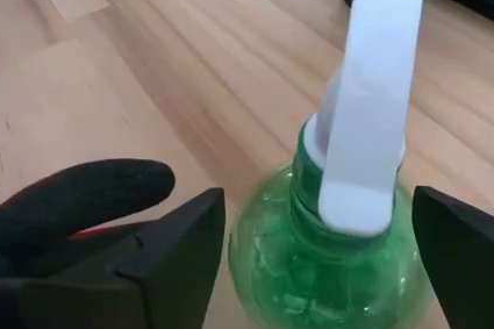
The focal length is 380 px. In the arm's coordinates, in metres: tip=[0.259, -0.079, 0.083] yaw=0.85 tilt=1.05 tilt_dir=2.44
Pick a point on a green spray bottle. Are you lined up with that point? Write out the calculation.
Green spray bottle: pixel (324, 258)
Where the gripper would land if it went straight down: (322, 203)
Gap right in the image ≈ 0.002 m
Gap up in the image ≈ -0.005 m
Image right, in the arm's axes = (cos(yaw), sin(yaw)) = (cos(0.85), sin(0.85)) = (0.660, 0.751)
Image up, in the arm's axes = (-sin(yaw), cos(yaw)) = (-0.751, 0.660)
Move = gap right × image right + gap up × image up = 0.002 × (0.660, 0.751) + (-0.005) × (-0.751, 0.660) = (0.005, -0.002) m
New position = tip + move = (0.259, -0.079) + (0.005, -0.002) = (0.264, -0.081) m
Length of the move = √(0.005² + (-0.002)²) = 0.005 m
Lined up (within 0.02 m)? 0.005 < 0.02, so yes
